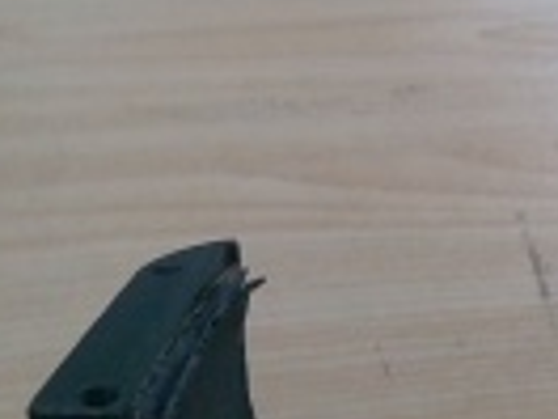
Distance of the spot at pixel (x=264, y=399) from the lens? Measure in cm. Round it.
21 centimeters
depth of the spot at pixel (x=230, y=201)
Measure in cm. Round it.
25 centimeters
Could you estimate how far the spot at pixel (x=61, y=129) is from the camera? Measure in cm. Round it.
27 centimeters
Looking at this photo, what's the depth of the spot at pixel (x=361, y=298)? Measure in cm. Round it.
22 centimeters
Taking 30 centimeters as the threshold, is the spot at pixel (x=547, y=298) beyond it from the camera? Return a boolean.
False
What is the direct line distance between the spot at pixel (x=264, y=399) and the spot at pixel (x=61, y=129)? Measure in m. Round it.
0.11 meters
